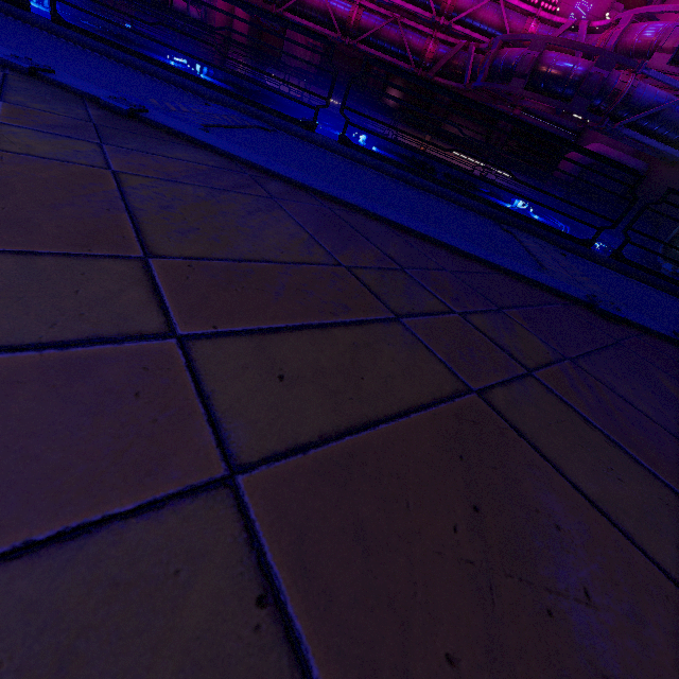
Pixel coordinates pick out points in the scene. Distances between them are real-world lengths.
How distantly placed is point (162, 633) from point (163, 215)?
149 cm

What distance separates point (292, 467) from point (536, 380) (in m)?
1.18

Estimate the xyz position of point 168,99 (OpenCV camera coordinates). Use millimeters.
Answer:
(-2269, -3182, 4496)

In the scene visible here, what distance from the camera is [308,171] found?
3852 mm

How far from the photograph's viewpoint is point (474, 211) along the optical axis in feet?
19.4

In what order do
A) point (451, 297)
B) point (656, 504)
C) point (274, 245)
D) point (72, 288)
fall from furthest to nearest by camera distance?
point (451, 297) > point (274, 245) > point (656, 504) > point (72, 288)

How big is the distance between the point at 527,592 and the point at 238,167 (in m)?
2.83

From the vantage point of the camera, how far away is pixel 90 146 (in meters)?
1.85

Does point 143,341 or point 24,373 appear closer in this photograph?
point 24,373

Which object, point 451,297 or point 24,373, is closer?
point 24,373

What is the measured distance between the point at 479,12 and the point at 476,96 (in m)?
4.11

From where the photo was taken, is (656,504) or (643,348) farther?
(643,348)

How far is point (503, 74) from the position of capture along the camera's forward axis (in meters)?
16.7

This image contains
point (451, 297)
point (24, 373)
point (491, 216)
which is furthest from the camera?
point (491, 216)

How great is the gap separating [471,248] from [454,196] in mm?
3580

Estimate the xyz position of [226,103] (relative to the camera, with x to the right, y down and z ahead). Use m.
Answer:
(-1.93, -4.02, 5.79)

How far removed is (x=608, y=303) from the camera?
2814 millimetres

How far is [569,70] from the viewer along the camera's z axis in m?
14.5

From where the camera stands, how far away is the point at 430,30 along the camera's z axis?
2050cm

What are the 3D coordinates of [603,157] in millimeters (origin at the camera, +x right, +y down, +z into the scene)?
(4156, -2868, 5352)

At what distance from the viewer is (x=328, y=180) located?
12.5 ft

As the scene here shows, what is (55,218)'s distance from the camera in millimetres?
1188

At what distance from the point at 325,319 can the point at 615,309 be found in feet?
8.99
